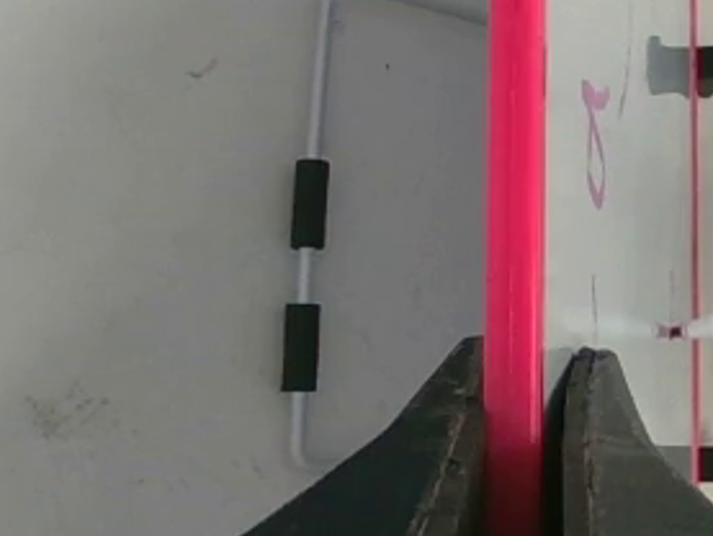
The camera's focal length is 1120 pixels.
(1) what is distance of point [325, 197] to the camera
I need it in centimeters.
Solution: 35.0 centimeters
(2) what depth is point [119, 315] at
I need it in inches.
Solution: 12.7 inches
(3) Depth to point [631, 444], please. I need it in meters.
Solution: 0.103 meters
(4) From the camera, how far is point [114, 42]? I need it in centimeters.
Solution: 32.6 centimeters
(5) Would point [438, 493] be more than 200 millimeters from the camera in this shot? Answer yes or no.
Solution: no
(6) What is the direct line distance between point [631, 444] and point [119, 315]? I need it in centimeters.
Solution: 23.6 centimeters
